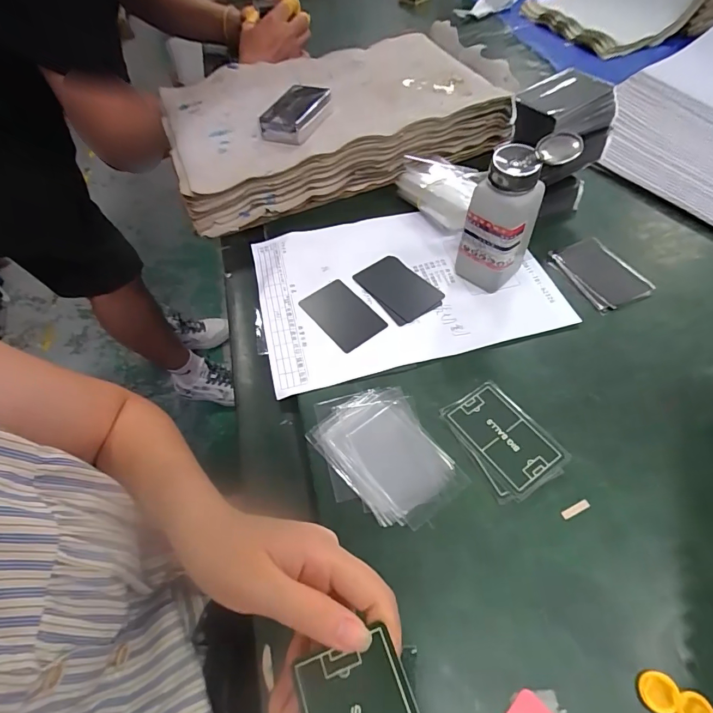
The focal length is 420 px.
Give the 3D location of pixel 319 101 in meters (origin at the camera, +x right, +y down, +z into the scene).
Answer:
(-0.046, -0.316, 0.519)

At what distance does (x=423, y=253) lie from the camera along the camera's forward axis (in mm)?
469

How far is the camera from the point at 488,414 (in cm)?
35.1

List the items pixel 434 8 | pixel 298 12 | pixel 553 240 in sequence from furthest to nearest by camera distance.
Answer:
pixel 434 8 > pixel 298 12 > pixel 553 240

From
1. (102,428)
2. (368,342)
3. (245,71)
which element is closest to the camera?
(102,428)

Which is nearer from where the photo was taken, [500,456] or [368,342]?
[500,456]

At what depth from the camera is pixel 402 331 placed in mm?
410

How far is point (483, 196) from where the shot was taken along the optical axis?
1.203 ft

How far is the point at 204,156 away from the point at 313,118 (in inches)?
5.56

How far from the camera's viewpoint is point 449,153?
550 mm

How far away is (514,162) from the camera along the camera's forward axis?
13.57 inches

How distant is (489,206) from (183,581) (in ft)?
1.323

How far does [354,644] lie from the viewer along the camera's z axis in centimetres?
19.4

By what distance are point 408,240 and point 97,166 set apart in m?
1.977

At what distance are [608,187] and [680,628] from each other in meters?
0.477

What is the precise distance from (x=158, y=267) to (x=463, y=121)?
4.694ft

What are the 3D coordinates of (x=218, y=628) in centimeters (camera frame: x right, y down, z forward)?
(-11.8, 23.3, 35.9)

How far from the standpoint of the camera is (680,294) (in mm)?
413

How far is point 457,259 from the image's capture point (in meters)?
0.446

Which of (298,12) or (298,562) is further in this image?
(298,12)

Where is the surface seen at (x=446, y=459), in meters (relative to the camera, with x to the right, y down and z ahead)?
(0.071, 0.081, 0.330)

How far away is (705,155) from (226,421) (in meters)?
1.212

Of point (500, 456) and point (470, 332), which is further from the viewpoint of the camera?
point (470, 332)
